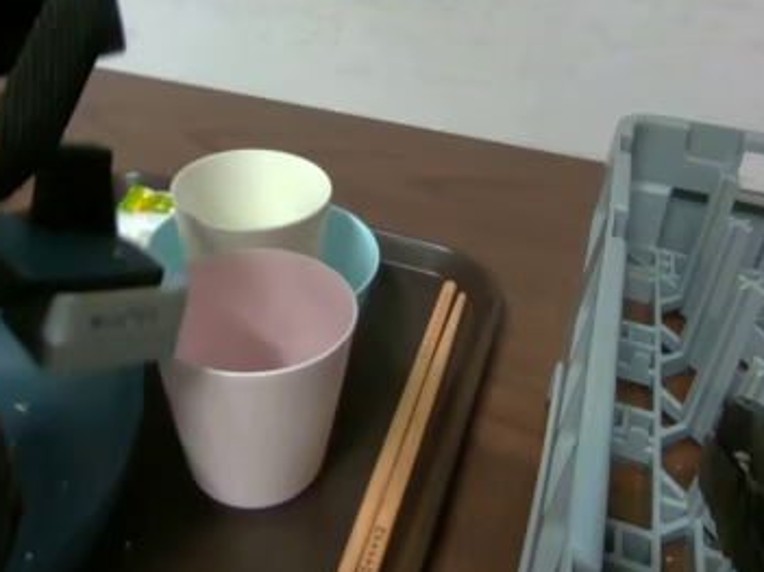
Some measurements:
- What translation, sideways and vertical only, points the jaws at the black tray at (186, 549)? Round it. Reply in plain English.
- Roughly 6 centimeters left and 16 centimeters down.
- Give the lateral move that would center the gripper on the white cup at (253, 192). Round it. Reply in plain English.
- 5 centimeters left to line up with the white cup at (253, 192).
- In gripper-forward terms, how far away is the black tray at (186, 549) from the tips? Round it. Reply in plain English.
- 12 centimeters more.
- would 10 centimeters of forward travel leave the gripper short of the white cup at (253, 192)
(yes/no)
- Yes
